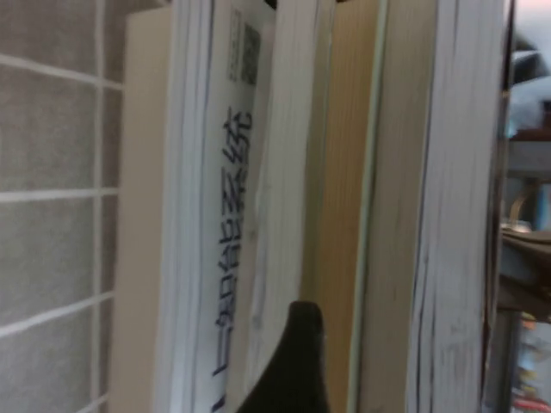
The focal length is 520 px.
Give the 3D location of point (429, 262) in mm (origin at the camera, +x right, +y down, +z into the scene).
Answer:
(42, 12, 142)

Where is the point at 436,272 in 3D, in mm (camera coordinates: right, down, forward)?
(45, 15, 143)

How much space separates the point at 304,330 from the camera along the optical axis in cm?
9.7

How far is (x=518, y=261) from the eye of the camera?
36.2 cm

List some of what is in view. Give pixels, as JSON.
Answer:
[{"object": "thick page block", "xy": [448, 216]}]

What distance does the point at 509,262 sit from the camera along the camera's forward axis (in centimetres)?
36.5

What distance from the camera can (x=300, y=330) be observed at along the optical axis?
9.7cm

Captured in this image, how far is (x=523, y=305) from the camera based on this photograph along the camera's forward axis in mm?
359

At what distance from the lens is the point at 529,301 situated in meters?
0.358

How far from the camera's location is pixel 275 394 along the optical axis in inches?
2.98

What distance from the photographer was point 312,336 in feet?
0.310
